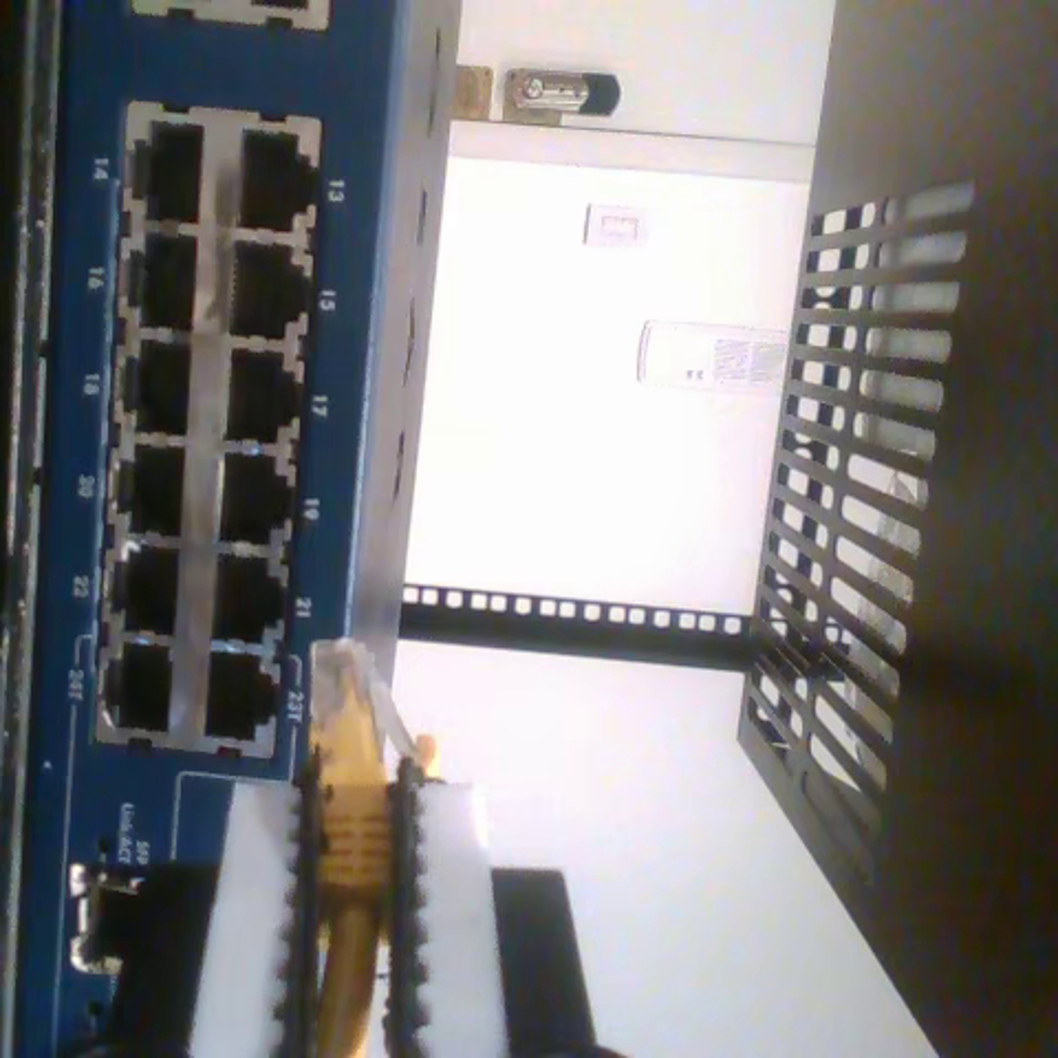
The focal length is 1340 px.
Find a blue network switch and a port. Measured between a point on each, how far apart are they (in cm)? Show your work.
Blue network switch: at (252, 148), depth ~ 17.1 cm
Port: at (243, 706), depth ~ 18.4 cm
Difference across the image ~ 7.3 cm
Depth difference = 18.4 - 17.1 = 1.3 cm
Total distance = sqrt(difference across the image**2 + depth difference**2) = sqrt(7.3**2 + 1.3**2) = 7.4 cm
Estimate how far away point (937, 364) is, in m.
0.387
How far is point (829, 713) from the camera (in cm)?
46.9
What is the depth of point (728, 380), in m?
2.555
